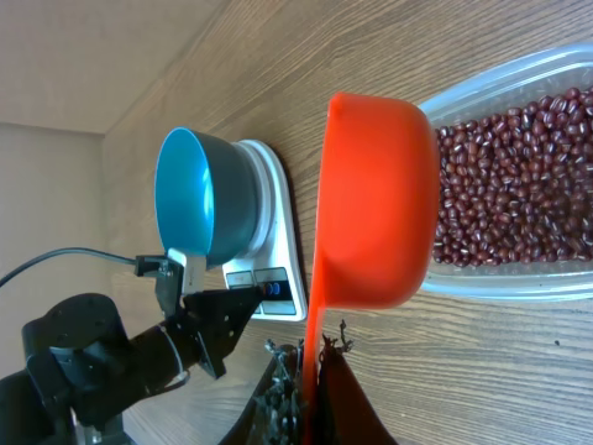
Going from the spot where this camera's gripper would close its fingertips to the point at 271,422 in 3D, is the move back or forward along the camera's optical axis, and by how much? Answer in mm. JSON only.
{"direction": "back", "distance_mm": 35}

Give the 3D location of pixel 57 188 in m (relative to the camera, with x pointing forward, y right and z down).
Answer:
(1.046, -0.605, -0.086)

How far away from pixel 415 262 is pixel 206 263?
1.152ft

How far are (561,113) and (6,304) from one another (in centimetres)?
115.8

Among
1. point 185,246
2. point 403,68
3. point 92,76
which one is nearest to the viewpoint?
point 403,68

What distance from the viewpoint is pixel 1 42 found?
631 millimetres

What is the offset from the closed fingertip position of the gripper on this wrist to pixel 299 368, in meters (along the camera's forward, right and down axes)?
(-0.016, -0.005, -0.006)

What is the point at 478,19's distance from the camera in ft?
0.916

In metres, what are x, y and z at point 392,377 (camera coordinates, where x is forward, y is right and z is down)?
(0.359, 0.087, 0.140)

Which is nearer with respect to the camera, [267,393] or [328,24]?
[267,393]

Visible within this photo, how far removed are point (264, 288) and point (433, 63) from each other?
304mm

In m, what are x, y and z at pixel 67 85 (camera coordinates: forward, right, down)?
(0.781, -0.435, -0.260)

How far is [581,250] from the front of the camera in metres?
0.202

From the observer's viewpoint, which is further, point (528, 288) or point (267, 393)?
point (528, 288)

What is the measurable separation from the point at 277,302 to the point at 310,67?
0.264 metres

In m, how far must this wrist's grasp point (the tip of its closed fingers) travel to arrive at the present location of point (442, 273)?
0.185

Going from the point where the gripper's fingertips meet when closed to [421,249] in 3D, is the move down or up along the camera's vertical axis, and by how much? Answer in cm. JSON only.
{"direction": "up", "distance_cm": 2.8}

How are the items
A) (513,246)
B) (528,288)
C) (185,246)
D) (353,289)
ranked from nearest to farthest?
1. (353,289)
2. (528,288)
3. (513,246)
4. (185,246)

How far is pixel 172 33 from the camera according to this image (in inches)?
25.38

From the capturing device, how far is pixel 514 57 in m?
0.261

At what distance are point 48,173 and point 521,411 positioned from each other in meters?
1.114

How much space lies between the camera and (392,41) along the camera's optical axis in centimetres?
34.1

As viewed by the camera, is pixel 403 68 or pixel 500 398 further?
pixel 403 68

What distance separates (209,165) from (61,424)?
25.5cm

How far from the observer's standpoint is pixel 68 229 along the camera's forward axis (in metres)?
1.069

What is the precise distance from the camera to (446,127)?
9.87 inches

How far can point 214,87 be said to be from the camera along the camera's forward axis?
1.970ft
